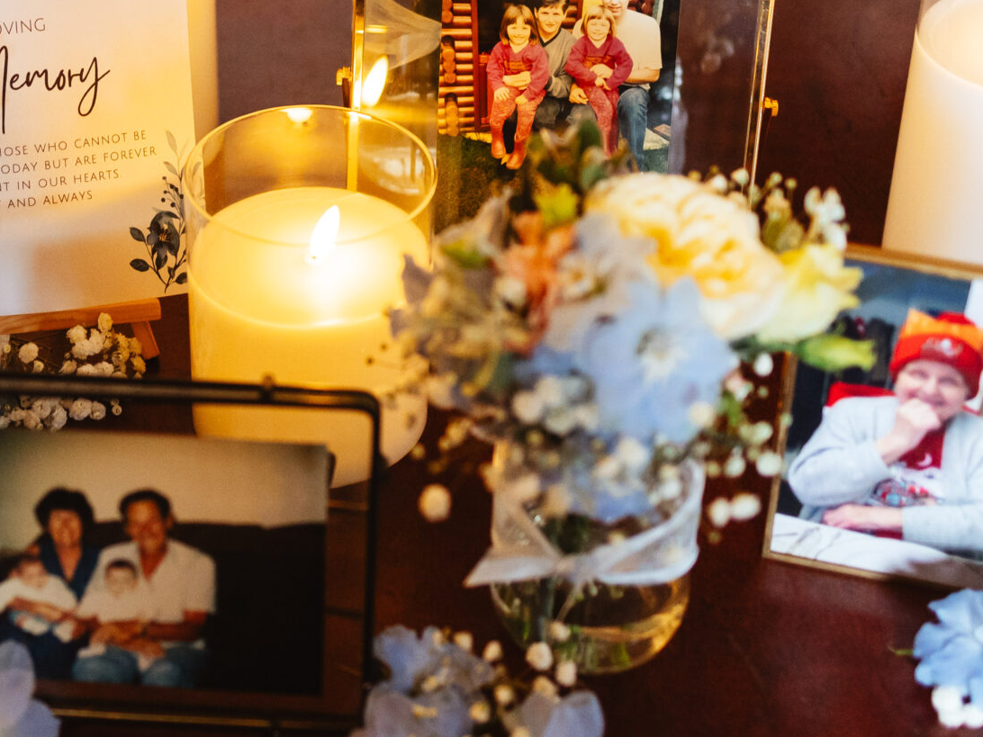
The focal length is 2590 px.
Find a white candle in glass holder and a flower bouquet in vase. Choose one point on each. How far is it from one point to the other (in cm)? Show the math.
White candle in glass holder: at (305, 315), depth ≈ 87.7 cm
Flower bouquet in vase: at (618, 375), depth ≈ 73.1 cm
Difference across the image ≈ 8.4 cm
Depth difference = 87.7 − 73.1 = 14.6 cm
Straight-line distance = √(difference across the image² + depth difference²) = √(8.4² + 14.6²) = 16.8 cm
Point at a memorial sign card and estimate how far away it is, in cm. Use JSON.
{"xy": [58, 101], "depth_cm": 97.3}
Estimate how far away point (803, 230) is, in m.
0.769
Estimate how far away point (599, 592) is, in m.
0.830
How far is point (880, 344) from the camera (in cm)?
81.9
